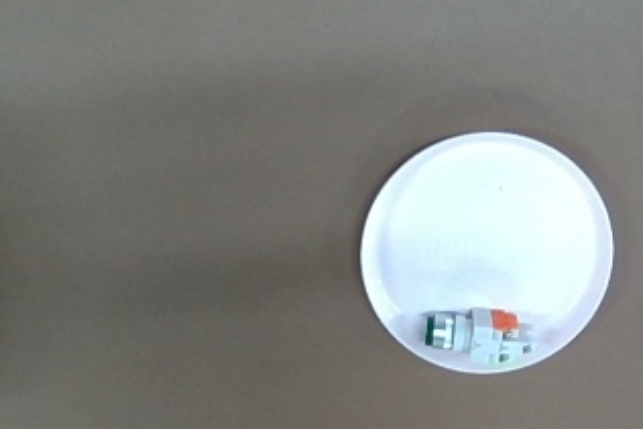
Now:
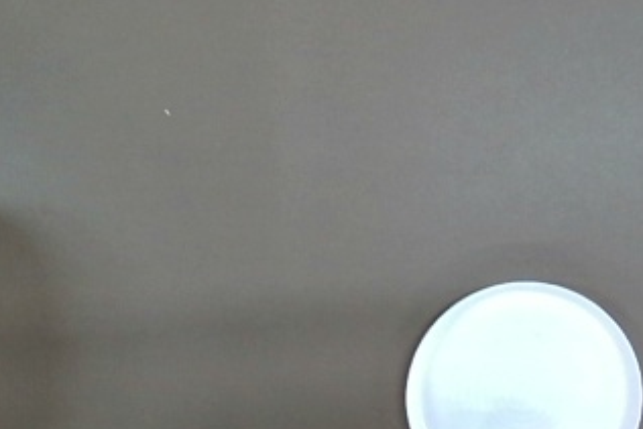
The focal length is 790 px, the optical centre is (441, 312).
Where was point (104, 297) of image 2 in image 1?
[17, 166]
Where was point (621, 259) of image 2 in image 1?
[592, 100]
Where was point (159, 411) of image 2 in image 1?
[97, 286]
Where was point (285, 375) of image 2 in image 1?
[229, 242]
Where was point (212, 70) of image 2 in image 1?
out of view
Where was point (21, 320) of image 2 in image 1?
out of view
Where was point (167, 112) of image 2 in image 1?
out of view
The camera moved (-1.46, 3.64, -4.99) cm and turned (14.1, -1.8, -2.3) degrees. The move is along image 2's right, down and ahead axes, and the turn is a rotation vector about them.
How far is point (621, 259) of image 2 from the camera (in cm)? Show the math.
Same point in image 1: (592, 100)
Lens distortion: small
Without the rotation = (592, 100) rotated by (-14.1, 1.8, 2.3) degrees = (617, 305)
Shift in y = 305 - 259 = 46 px
Pixels from centre = 305 - 312 = -7 px
Depth = (focal length * move down - pixels from centre * move ahead) / shift = (790 * 3.64 - (-7) * (-4.99)) / 46 = (2875.6 - 34.93) / 46 = 2840.67 / 46 = 61.8 cm
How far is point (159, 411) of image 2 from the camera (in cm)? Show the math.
Same point in image 1: (97, 286)
Lens distortion: small
Without the rotation = (97, 286) rotated by (-14.1, 1.8, 2.3) degrees = (117, 468)
Shift in y = 468 - 411 = 57 px
Pixels from centre = 468 - 312 = 156 px
Depth = (focal length * move down - pixels from centre * move ahead) / shift = (790 * 3.64 - 156 * (-4.99)) / 57 = (2875.6 - (-778.44)) / 57 = 3654.04 / 57 = 64.1 cm
